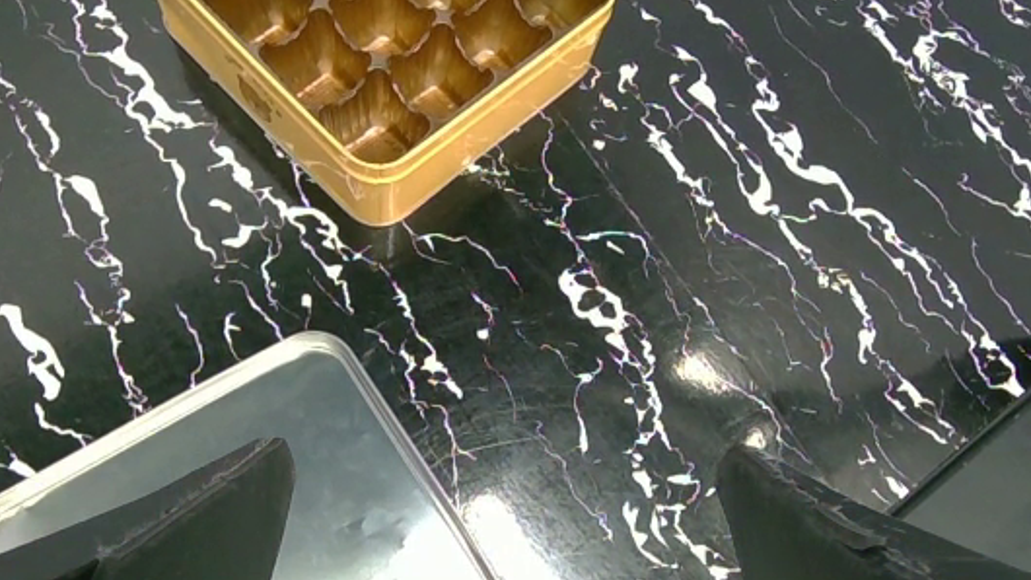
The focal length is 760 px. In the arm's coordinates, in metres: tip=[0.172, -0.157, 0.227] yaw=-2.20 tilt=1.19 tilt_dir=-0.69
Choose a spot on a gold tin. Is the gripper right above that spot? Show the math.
Gold tin: at (378, 28)
Spot straight below the gripper: (430, 549)
Offset right in the image ≈ -0.043 m
Offset up in the image ≈ 0.265 m
Image right, in the arm's axes = (cos(yaw), sin(yaw)) = (cos(-2.20), sin(-2.20)) = (-0.589, -0.808)
Image up, in the arm's axes = (-sin(yaw), cos(yaw)) = (0.808, -0.589)
Move = offset right · image right + offset up · image up = -0.043 · (-0.589, -0.808) + 0.265 · (0.808, -0.589) = (0.239, -0.121) m
Goal = tip + move = (0.172, -0.157) + (0.239, -0.121) = (0.411, -0.278) m
Distance to move = √(0.239² + (-0.121)²) = 0.268 m
Lined up (within 0.02 m)? 0.268 ≥ 0.02, so no
